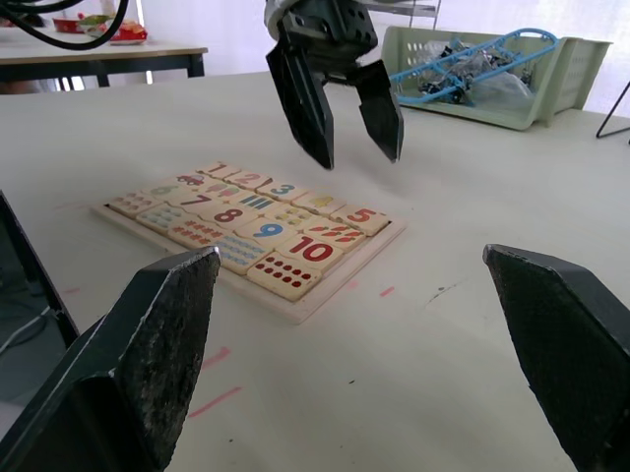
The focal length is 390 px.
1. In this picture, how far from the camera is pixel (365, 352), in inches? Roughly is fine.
7
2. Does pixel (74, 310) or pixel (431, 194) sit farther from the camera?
pixel (431, 194)
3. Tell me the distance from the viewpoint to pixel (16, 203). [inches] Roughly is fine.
12
